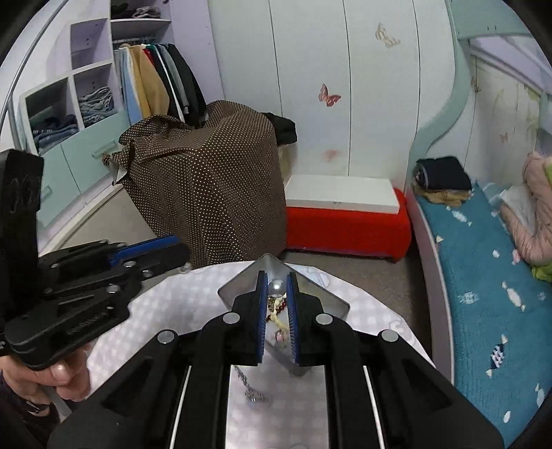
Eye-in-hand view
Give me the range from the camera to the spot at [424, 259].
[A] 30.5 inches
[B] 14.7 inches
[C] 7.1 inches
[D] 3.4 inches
[A] 30.5 inches
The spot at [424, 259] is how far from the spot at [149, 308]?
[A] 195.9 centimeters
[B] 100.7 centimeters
[B] 100.7 centimeters
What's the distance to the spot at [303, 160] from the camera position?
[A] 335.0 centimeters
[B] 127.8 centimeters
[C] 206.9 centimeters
[B] 127.8 centimeters
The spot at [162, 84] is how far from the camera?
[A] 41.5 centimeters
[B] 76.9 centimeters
[B] 76.9 centimeters
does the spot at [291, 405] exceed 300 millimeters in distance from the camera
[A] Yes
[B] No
[B] No
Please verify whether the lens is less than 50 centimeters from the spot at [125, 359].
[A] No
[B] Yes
[B] Yes
